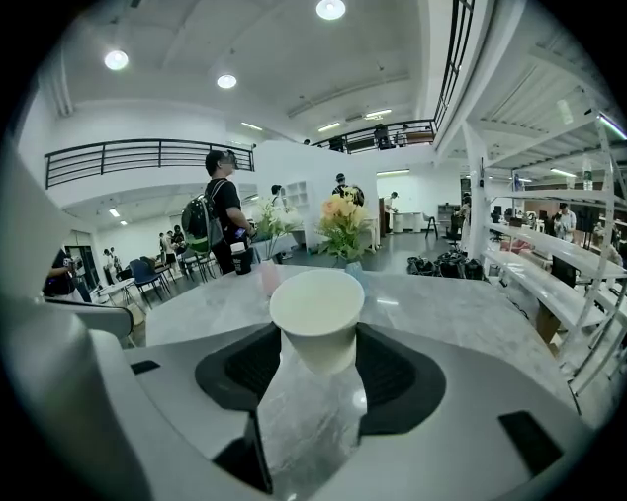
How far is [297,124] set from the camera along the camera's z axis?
5295mm

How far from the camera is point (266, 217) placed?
42.1 cm

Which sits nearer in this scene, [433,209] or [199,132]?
[199,132]

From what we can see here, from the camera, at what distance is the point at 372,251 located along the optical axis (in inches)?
122.42

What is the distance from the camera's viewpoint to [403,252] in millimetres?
2874

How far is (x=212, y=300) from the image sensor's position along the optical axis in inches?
19.18

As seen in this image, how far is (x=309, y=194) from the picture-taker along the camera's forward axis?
3781 millimetres

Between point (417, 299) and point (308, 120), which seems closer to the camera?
point (417, 299)

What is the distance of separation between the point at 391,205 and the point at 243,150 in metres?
5.362

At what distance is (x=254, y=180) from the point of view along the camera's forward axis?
15.418 ft

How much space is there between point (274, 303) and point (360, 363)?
71mm

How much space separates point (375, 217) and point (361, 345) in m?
3.531

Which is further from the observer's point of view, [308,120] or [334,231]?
[308,120]

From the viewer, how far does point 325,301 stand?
93 millimetres

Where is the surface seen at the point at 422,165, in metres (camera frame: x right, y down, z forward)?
(3.529, -2.794, 3.807)

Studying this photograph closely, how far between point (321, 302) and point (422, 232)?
557.9 centimetres

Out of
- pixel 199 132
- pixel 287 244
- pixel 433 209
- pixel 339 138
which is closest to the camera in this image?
pixel 287 244

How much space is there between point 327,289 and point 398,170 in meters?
5.678

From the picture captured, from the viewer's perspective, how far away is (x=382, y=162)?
155.09 inches

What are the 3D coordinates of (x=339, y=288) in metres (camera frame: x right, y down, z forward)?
(0.018, 0.026, 0.099)

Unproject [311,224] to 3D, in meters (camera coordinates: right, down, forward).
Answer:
(-0.065, -0.672, 3.867)

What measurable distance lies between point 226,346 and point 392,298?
42.8 cm

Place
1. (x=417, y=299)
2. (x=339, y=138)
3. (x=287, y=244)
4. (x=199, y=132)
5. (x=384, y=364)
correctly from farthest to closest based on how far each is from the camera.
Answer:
(x=339, y=138) → (x=199, y=132) → (x=287, y=244) → (x=417, y=299) → (x=384, y=364)
